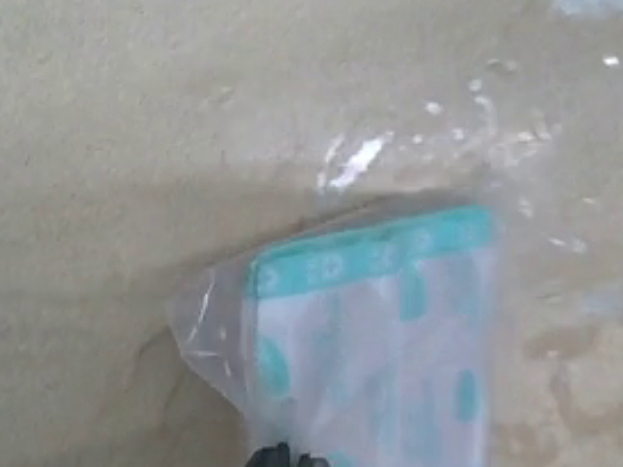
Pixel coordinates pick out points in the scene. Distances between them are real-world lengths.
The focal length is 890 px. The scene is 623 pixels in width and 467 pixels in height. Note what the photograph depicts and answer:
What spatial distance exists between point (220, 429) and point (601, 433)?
0.09 m

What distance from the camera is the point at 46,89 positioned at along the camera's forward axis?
0.16m

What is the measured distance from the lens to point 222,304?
0.578ft

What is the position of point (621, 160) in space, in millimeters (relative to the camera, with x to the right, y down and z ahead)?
(68, -16, 194)

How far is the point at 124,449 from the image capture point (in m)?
0.18

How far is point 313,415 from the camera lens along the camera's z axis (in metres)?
0.17

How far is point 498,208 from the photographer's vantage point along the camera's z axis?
0.19 metres

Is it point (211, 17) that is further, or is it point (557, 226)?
point (557, 226)

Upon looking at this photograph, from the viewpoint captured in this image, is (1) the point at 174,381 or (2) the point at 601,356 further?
(2) the point at 601,356

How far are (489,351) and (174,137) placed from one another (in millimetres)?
81

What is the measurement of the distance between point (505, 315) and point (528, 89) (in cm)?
4.8

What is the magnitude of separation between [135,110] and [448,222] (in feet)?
0.21

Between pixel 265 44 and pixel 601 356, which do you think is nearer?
pixel 265 44

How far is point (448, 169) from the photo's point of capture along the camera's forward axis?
18.4 cm

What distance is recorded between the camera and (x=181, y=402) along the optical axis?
0.589 ft

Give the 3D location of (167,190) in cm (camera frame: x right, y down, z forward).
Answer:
(-2.7, -0.8, 17.1)

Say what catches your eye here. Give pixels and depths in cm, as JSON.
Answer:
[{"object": "loose packet", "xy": [395, 383], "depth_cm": 18.3}]

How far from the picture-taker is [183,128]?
0.17 m
